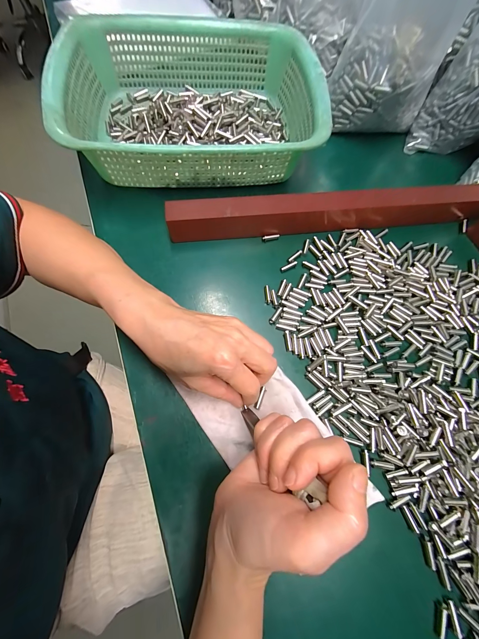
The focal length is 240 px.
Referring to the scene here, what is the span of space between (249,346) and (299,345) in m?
0.08

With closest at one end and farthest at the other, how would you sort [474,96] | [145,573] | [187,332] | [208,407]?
1. [187,332]
2. [208,407]
3. [145,573]
4. [474,96]

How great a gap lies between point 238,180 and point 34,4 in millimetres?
2158

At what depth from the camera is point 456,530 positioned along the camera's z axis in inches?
7.66

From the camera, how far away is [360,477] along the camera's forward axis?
0.401ft

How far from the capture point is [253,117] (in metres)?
0.33

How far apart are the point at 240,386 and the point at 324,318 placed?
128 mm

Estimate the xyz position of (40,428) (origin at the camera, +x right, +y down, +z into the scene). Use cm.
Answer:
(-15.8, 8.6, 19.4)

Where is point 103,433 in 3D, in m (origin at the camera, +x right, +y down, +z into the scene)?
(-0.194, 0.162, 0.348)

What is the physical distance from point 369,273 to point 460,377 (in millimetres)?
138

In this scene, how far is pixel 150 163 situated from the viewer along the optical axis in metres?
0.26

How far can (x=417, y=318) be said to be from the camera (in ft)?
0.87

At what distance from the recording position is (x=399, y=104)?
1.032ft

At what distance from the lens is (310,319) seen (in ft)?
0.85

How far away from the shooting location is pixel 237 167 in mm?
281

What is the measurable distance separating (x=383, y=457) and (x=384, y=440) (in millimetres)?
14

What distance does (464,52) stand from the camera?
0.30 metres

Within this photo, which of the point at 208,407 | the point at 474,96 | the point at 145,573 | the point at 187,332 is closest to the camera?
the point at 187,332

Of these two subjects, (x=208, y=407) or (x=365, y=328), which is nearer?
(x=208, y=407)

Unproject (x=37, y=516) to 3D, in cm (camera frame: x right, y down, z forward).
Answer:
(-14.3, 13.9, 17.2)

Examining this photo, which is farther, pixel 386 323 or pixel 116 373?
pixel 116 373

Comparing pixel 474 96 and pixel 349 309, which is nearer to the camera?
pixel 349 309

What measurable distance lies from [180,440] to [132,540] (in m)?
0.14
